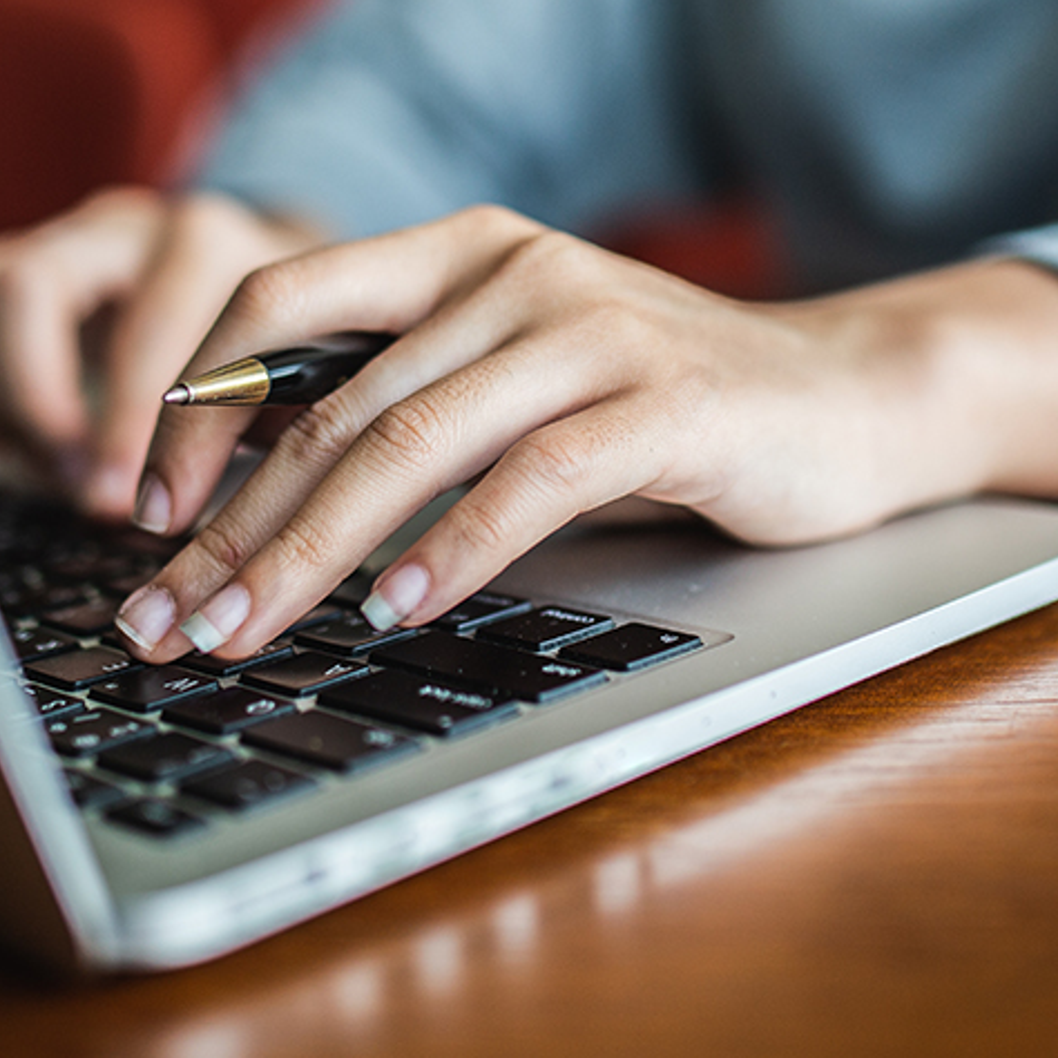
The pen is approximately 1.0 cm in width.
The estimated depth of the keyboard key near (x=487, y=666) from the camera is 42.5 cm.
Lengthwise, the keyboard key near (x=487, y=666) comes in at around 3.8 cm.
